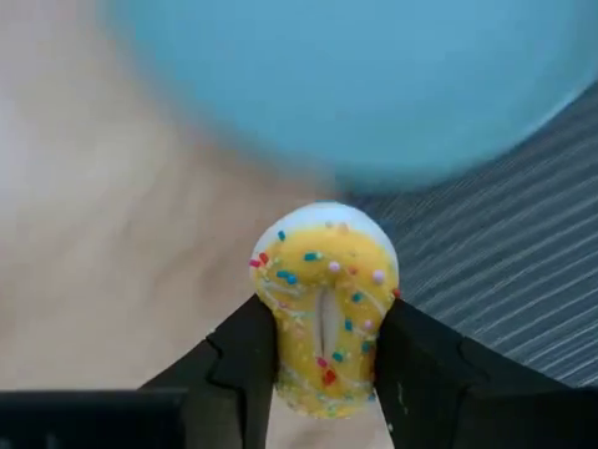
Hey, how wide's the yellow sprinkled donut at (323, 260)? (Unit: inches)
~1.1 inches.
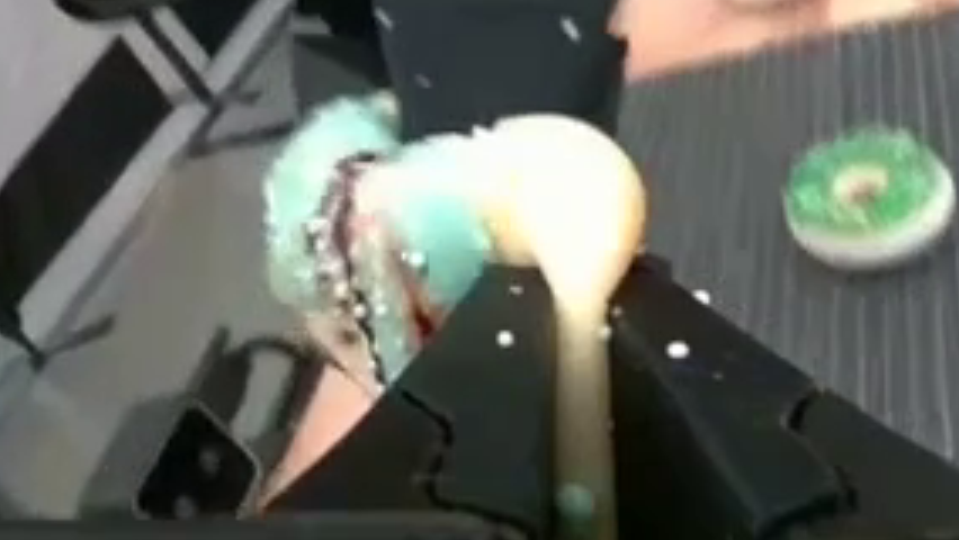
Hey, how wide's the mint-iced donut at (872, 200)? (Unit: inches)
~1.9 inches.
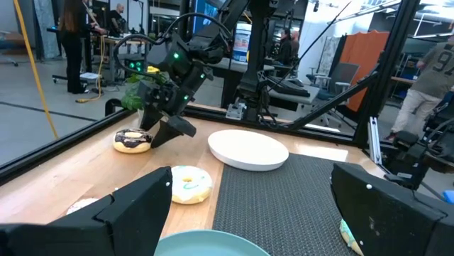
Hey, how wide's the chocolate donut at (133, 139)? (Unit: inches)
~2.9 inches.
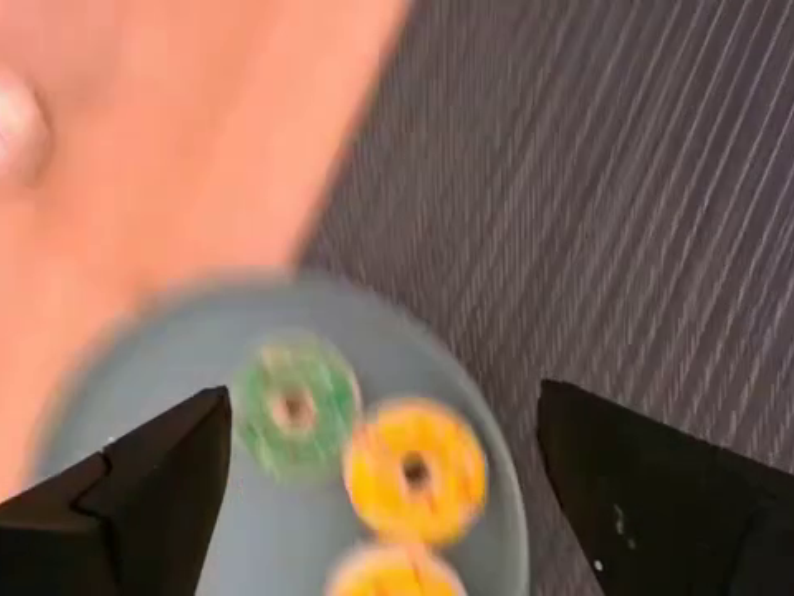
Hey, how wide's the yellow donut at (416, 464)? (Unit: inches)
~2.0 inches.
